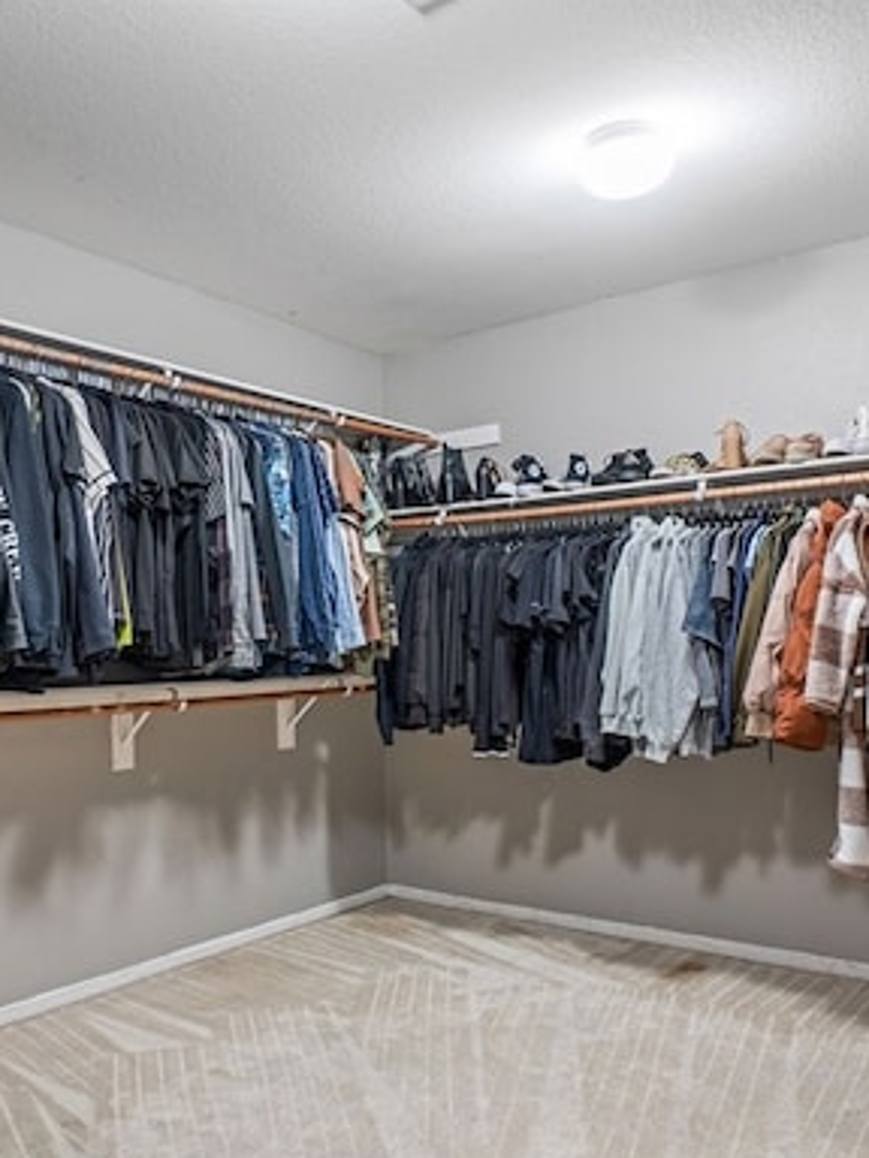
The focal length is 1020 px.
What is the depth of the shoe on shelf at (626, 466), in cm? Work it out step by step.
Edge pixels: (592, 474), (653, 467)
True size ≈ 21.9 cm
Size in pixels = √((653 − 592)² + (474 − 467)²) = 61 px
Distance from the camera = focal length × true size / size in pixels = 1020 × 21.9 / 61 = 366.2 cm
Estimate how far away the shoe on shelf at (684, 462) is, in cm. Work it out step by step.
Edge pixels: (652, 467), (710, 461)
True size ≈ 20.1 cm
Size in pixels = √((710 − 652)² + (467 − 461)²) = 58 px
Distance from the camera = focal length × true size / size in pixels = 1020 × 20.1 / 58 = 353.5 cm
